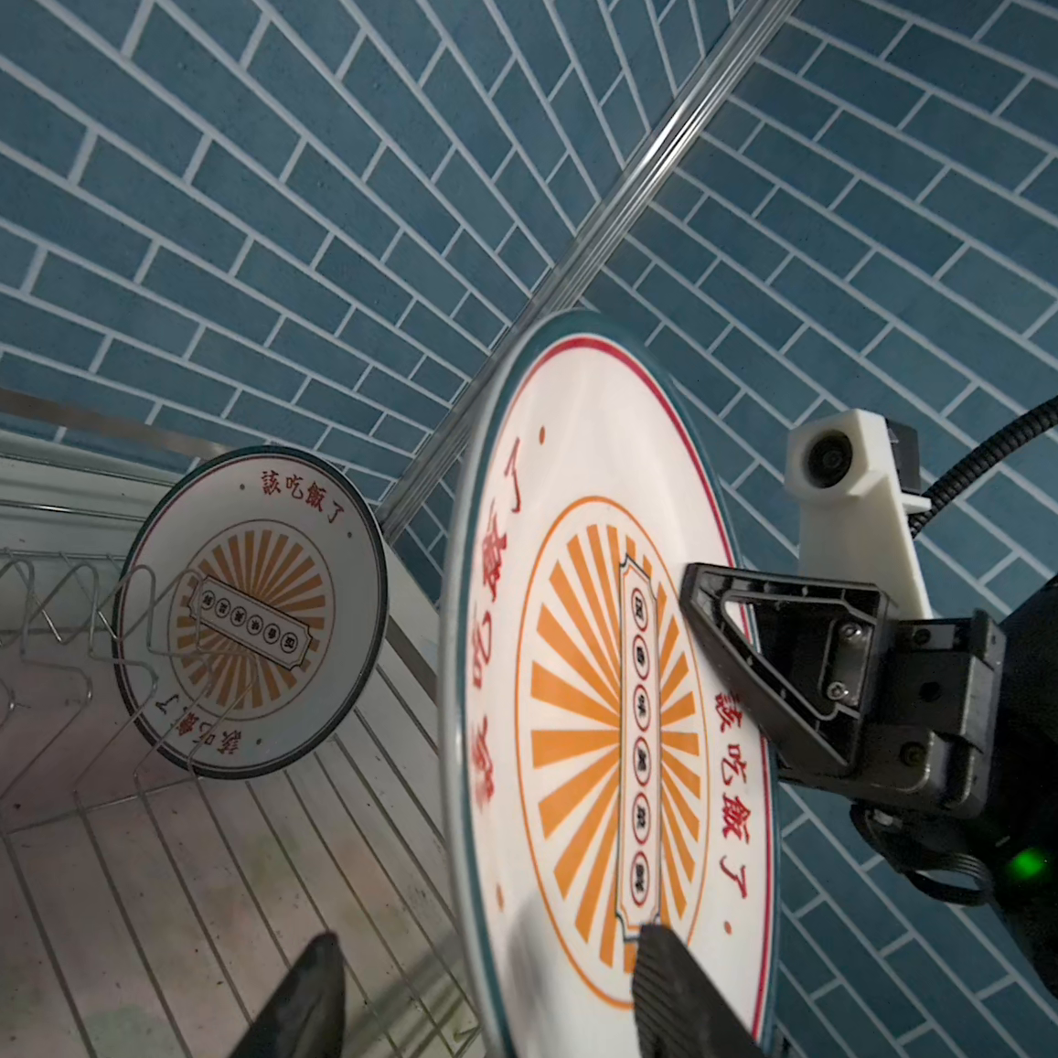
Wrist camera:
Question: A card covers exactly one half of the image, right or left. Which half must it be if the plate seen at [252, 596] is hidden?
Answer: Left

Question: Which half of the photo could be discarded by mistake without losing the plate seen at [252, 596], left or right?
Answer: Right

